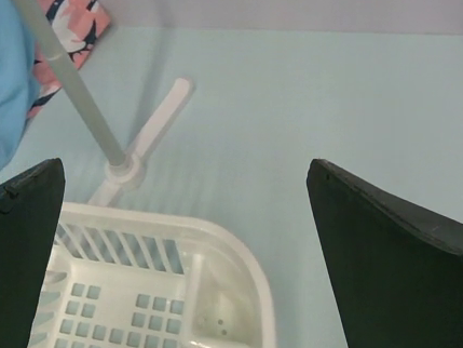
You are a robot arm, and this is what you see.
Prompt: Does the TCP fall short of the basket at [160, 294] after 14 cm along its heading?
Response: no

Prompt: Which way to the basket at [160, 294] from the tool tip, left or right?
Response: left

